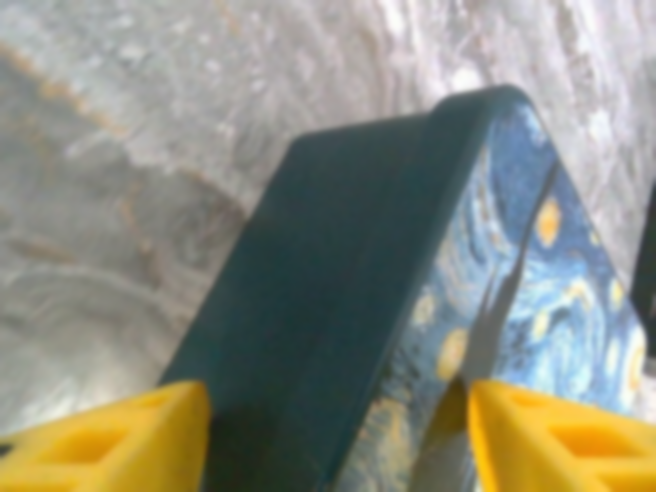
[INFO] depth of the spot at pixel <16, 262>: 9.5 centimeters
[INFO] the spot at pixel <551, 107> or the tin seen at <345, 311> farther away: The spot at pixel <551, 107>
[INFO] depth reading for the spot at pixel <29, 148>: 9.5 centimeters
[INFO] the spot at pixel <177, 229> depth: 12.0 centimeters
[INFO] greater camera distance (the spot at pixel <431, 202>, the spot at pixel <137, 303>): The spot at pixel <137, 303>
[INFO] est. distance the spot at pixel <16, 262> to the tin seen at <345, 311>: 7.9 centimeters
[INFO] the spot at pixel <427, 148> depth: 9.1 centimeters
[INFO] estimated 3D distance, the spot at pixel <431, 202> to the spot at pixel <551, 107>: 24.0 centimeters
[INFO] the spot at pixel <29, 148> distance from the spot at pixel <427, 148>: 9.2 centimeters
